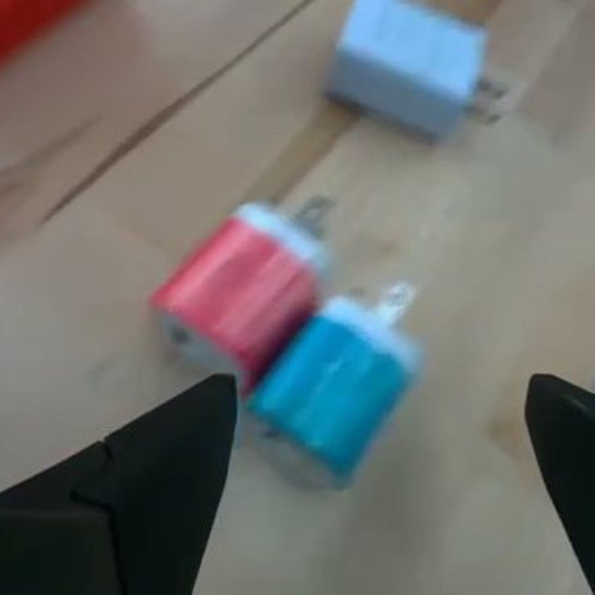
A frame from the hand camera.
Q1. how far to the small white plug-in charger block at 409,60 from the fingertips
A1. Roughly 11.5cm.

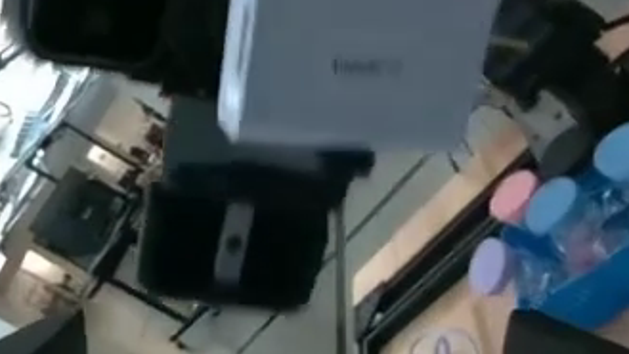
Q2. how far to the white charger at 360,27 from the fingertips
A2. Roughly 5.6cm.

